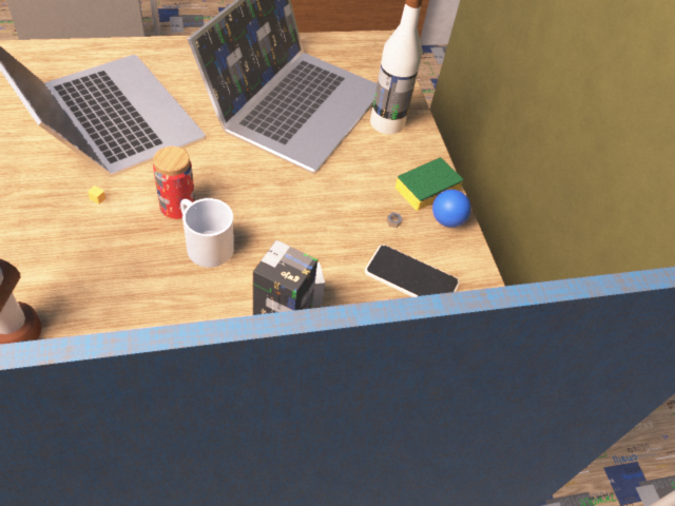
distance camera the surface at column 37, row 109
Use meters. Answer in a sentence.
As far as I can tell, the surface at column 37, row 109 is 1.1 m from the camera.

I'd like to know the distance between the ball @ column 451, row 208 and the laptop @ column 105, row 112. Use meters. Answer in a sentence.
Measured point to point, the ball @ column 451, row 208 and the laptop @ column 105, row 112 are 0.7 m apart.

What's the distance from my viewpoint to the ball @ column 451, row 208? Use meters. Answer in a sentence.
The distance from the camera to the ball @ column 451, row 208 is 1.2 m.

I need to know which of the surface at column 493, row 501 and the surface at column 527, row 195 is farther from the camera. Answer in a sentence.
As for the surface at column 493, row 501 and the surface at column 527, row 195, the farther away is the surface at column 527, row 195.

